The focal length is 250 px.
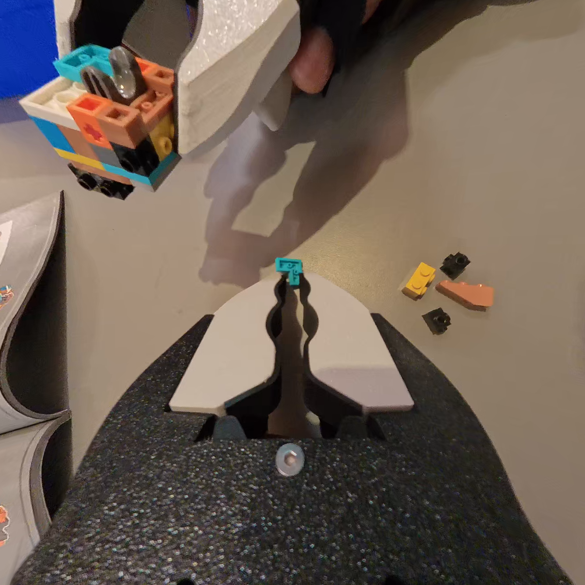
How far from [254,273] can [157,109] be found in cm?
9.4

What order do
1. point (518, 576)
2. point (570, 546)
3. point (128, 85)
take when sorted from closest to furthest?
point (518, 576) → point (128, 85) → point (570, 546)

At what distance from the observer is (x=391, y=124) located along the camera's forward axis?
0.523ft

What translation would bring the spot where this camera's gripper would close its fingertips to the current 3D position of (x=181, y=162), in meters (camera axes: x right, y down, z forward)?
(-0.083, -0.088, 0.040)

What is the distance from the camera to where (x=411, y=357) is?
7.7 centimetres

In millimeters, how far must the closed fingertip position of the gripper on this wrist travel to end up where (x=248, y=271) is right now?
31

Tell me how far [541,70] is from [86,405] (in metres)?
0.351

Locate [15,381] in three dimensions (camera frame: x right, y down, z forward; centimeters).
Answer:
(-19.4, 6.2, 17.2)

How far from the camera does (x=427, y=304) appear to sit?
134 mm

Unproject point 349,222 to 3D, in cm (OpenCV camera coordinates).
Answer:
(3.5, -4.3, 15.2)

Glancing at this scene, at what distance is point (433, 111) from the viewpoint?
0.156 metres

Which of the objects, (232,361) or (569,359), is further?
(569,359)

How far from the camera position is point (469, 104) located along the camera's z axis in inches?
6.00

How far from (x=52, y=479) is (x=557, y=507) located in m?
0.270

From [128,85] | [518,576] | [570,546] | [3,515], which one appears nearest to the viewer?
[518,576]

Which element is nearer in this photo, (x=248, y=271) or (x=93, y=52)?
(x=93, y=52)

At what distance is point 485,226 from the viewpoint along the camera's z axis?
0.448ft

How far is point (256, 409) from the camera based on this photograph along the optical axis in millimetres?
71

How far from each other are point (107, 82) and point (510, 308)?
185 mm

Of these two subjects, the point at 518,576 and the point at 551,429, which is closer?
the point at 518,576

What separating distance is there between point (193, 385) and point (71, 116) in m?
0.082

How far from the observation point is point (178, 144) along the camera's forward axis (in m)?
0.084

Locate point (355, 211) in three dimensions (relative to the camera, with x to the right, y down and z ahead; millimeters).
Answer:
(39, -50, 152)

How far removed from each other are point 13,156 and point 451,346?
37.6 cm

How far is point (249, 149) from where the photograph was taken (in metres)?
0.176

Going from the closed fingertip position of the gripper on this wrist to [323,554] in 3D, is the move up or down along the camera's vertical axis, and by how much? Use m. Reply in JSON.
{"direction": "down", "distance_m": 0.051}

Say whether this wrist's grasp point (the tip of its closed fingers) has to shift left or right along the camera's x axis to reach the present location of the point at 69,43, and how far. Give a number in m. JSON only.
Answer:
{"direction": "left", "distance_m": 0.070}
